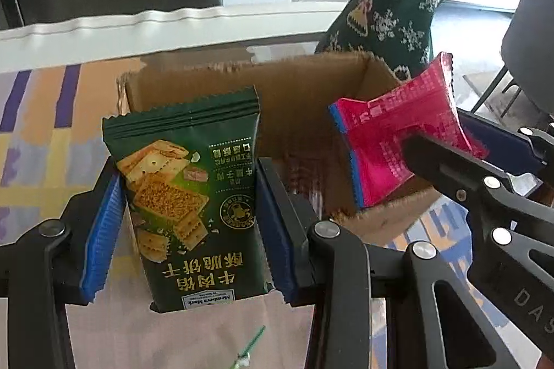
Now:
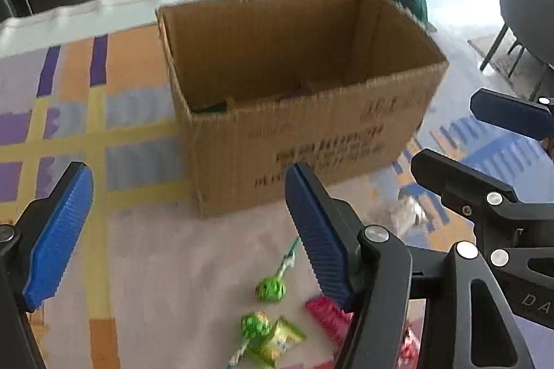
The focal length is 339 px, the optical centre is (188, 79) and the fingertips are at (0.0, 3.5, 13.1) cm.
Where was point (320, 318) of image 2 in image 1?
out of view
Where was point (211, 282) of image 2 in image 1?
[161, 367]
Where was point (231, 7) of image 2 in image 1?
[210, 77]
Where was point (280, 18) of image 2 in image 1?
[268, 90]
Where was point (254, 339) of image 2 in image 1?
out of view
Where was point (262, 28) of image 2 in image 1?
[246, 98]
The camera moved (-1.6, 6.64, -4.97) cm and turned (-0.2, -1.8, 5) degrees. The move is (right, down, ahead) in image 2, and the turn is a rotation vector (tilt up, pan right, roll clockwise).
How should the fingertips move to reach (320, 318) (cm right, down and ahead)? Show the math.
In image 1: out of view, so can't triangulate
Estimated depth ~ 21.1 cm
Right of the camera ~ 10.8 cm
Down from the camera ~ 19.6 cm
From the fingertips = (right, down, depth) - fingertips = (10.8, 19.6, 21.1) - (0.0, 3.5, 13.1) = (10.8, 16.1, 8.0) cm
Between the fingers? no
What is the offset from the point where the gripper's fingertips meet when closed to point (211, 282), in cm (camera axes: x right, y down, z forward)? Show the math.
In image 1: (161, 367)
Lens distortion: too large to triangulate
Estimated depth ~ 25.8 cm
Right of the camera ~ 2.0 cm
Down from the camera ~ 17.8 cm
From the fingertips = (right, down, depth) - fingertips = (2.0, 17.8, 25.8) - (0.0, 3.5, 13.1) = (2.0, 14.3, 12.7) cm
Between the fingers? no
